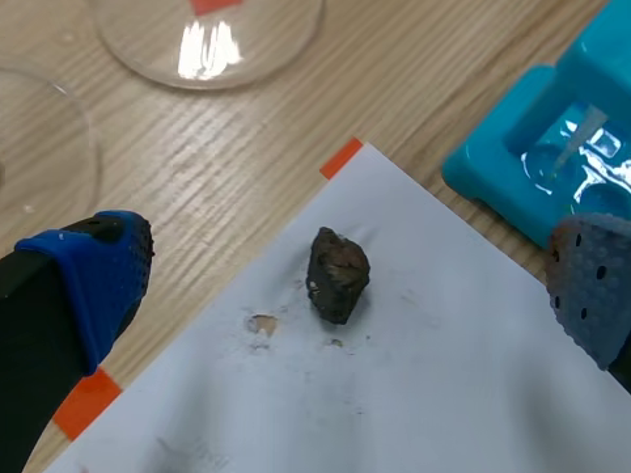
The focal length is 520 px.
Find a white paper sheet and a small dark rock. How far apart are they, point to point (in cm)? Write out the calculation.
White paper sheet: pixel (431, 435), depth ≈ 15.4 cm
Small dark rock: pixel (338, 275), depth ≈ 14.9 cm
Offset in the image plane ≈ 5.6 cm
Depth offset = 15.4 − 14.9 = 0.5 cm
Straight-line distance = √(offset in the image plane² + depth offset²) = √(5.6² + 0.5²) = 5.6 cm
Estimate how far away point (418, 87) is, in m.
0.20
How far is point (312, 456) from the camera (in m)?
0.15
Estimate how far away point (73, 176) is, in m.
0.18
